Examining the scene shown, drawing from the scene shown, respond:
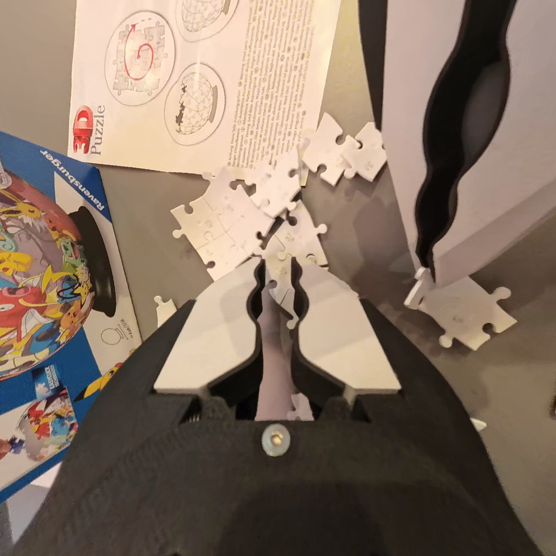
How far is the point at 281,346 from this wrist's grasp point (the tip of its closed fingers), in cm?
5.7

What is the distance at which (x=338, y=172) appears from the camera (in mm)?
134

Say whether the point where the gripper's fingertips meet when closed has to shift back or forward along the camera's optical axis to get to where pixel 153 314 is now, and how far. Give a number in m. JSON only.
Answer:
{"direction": "forward", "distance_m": 0.041}

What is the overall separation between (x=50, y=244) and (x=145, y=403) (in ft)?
0.49

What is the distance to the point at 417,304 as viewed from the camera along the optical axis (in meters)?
0.10

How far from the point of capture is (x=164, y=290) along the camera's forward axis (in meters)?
0.18

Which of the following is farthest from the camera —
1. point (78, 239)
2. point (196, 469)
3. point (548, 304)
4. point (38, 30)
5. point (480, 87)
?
point (38, 30)

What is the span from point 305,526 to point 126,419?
4.5cm

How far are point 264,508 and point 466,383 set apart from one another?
5.24 inches

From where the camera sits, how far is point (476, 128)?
73mm

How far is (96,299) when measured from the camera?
16.2cm

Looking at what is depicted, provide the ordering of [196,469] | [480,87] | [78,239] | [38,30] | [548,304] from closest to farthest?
[196,469], [480,87], [548,304], [78,239], [38,30]

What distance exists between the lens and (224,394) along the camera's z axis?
67mm

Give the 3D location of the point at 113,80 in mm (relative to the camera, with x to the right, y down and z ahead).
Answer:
(-126, -151, 178)

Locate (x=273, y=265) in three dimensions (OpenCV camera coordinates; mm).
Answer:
(-3, -8, 149)

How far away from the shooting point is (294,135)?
0.14 metres

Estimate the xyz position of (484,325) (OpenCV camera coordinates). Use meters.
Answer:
(0.105, 0.024, 0.119)

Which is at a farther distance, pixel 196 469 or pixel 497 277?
pixel 497 277

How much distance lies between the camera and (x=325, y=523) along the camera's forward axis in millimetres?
39

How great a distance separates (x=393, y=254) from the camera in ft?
0.43

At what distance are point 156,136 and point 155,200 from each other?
0.149 feet

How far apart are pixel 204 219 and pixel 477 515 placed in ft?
0.55

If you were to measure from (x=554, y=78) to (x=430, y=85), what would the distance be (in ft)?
0.09

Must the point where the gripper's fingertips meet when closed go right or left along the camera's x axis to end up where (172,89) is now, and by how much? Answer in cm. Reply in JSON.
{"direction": "left", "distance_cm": 7.5}

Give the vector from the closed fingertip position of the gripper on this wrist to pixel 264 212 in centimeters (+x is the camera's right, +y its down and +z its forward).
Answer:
(-0.8, -3.0, 0.1)

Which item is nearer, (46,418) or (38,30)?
(46,418)

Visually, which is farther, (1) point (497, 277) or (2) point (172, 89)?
(2) point (172, 89)
